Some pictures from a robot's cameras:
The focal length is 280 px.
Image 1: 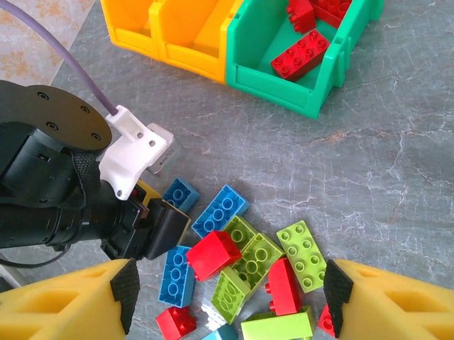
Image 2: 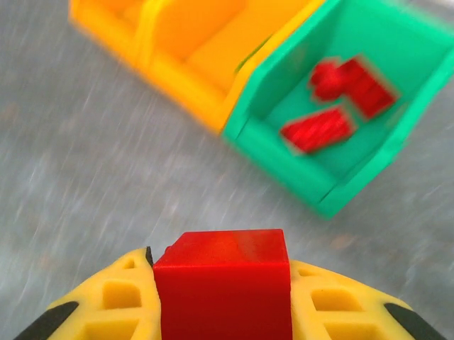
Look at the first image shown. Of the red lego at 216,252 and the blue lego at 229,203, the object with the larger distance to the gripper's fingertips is the blue lego.
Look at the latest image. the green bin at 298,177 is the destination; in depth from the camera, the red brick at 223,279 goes farther
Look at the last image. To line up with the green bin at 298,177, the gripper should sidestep right.
